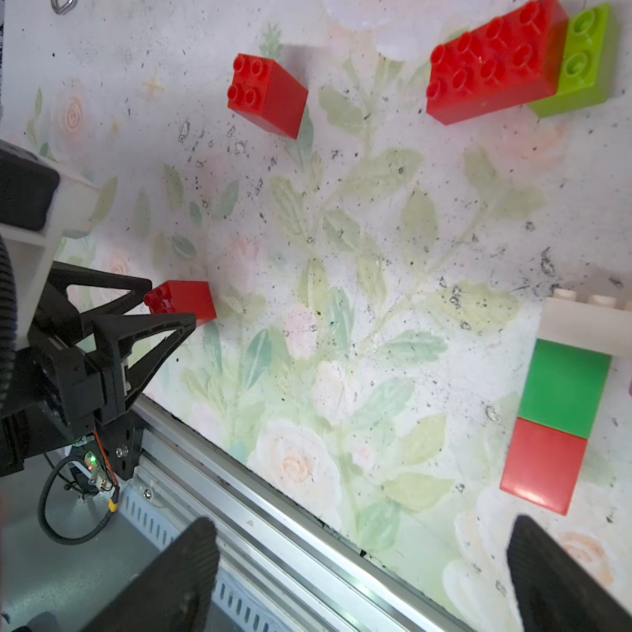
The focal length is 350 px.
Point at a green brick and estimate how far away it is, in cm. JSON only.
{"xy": [566, 378], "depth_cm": 16.7}
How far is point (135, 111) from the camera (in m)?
0.341
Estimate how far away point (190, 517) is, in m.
0.344
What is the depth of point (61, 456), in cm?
45.0
